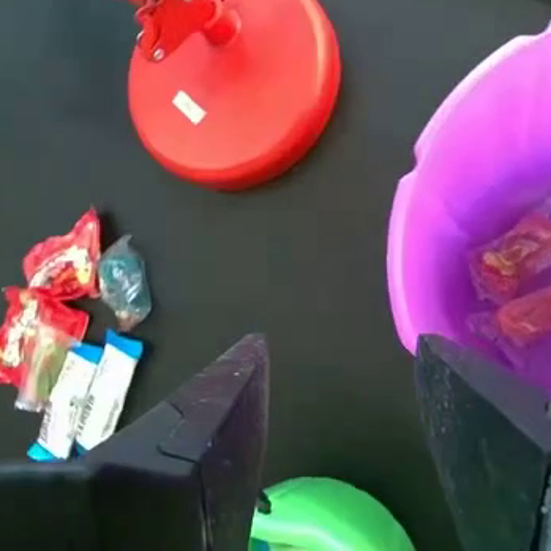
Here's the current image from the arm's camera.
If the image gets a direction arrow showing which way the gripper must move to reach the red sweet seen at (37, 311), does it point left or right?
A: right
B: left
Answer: B
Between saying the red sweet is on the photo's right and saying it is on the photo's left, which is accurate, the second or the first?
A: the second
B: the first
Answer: A
